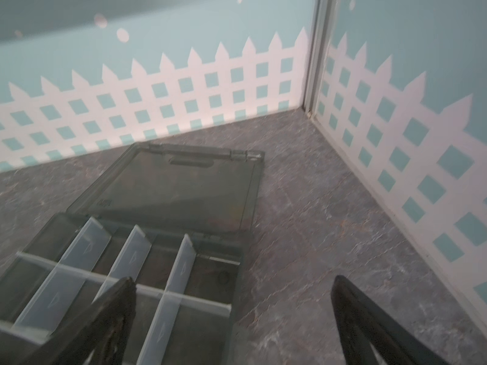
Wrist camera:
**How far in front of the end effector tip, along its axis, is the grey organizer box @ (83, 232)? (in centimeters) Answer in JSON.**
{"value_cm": 15.5}

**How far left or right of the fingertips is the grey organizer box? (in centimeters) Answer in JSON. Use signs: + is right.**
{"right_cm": -20.8}

